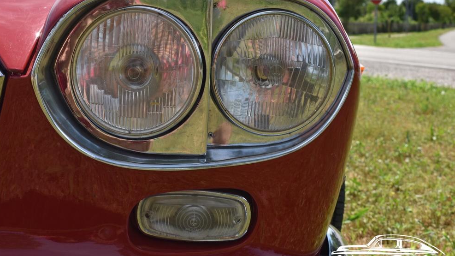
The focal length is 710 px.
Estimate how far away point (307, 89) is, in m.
0.77
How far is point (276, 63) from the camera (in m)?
0.77
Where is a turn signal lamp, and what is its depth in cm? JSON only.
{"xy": [195, 216], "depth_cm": 76.7}
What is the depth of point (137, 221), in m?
0.76
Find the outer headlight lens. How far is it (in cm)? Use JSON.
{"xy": [136, 71], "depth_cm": 75.6}
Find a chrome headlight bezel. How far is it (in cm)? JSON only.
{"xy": [206, 114], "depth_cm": 75.2}
